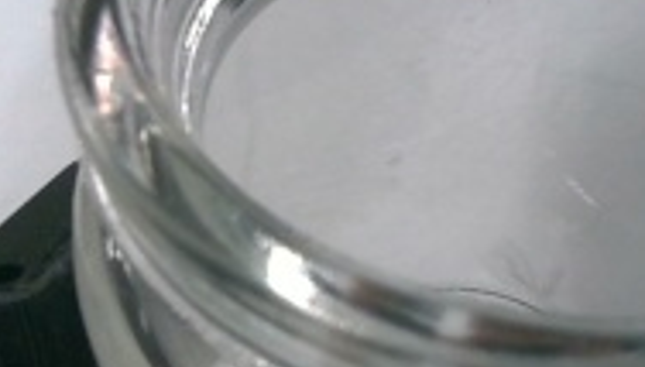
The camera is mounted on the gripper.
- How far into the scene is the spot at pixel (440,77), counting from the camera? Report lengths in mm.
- Roughly 245 millimetres
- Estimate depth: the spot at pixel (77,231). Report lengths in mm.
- Roughly 85 millimetres
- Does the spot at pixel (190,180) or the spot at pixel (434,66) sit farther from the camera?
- The spot at pixel (434,66)
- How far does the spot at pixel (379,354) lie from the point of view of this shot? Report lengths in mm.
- Roughly 69 millimetres
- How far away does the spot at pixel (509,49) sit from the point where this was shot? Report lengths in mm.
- Roughly 250 millimetres
